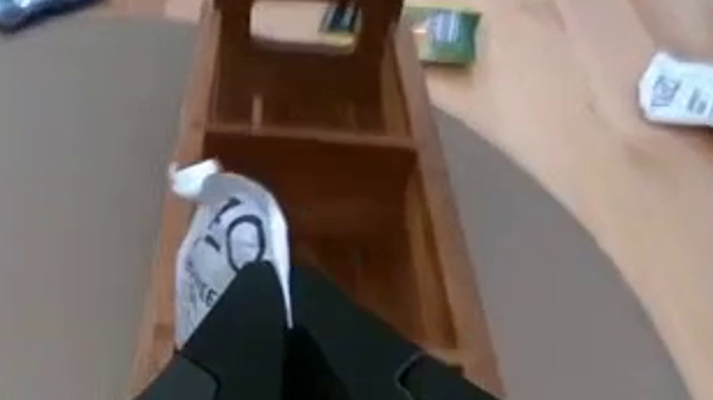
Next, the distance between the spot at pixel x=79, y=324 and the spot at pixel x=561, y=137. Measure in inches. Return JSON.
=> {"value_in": 8.4}
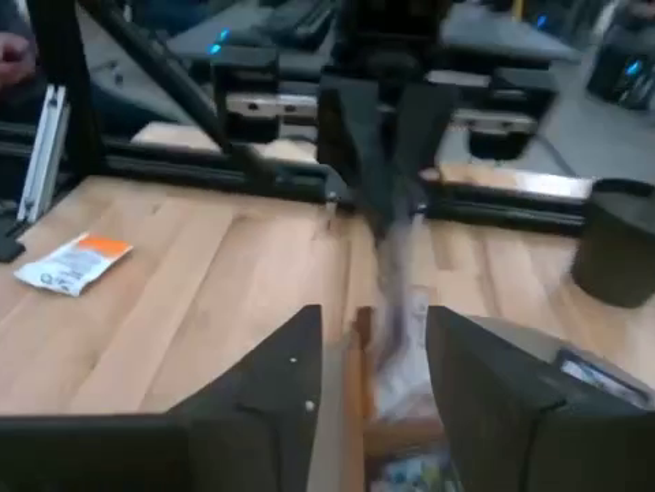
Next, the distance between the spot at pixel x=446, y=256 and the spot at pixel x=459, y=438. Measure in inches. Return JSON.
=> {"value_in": 16.5}
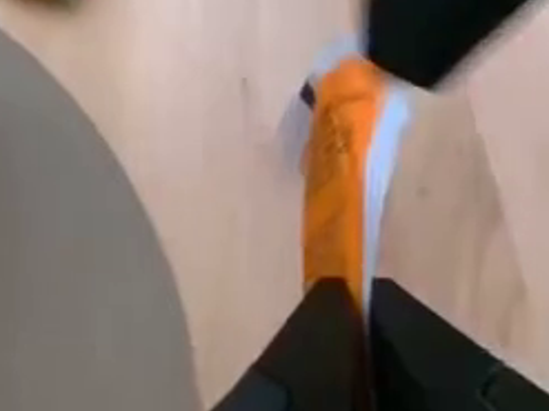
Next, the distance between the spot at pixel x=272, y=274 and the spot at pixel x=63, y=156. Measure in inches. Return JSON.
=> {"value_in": 2.9}
